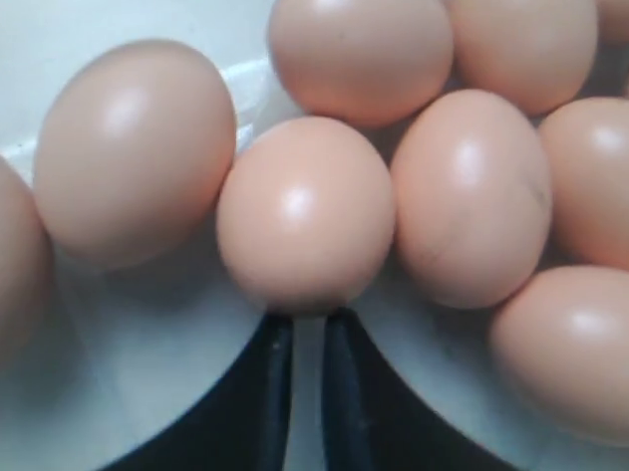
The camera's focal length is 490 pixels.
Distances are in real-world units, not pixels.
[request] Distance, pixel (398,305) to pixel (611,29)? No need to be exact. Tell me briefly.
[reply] About 11 centimeters apart.
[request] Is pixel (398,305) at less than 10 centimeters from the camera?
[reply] Nope.
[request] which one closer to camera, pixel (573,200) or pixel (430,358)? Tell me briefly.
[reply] Should be pixel (573,200).
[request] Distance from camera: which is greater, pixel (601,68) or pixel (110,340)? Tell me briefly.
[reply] Pixel (601,68) lies farther out.
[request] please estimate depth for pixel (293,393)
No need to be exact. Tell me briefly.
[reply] I'd say 8 centimeters.
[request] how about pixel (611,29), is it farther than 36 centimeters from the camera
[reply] Nope.
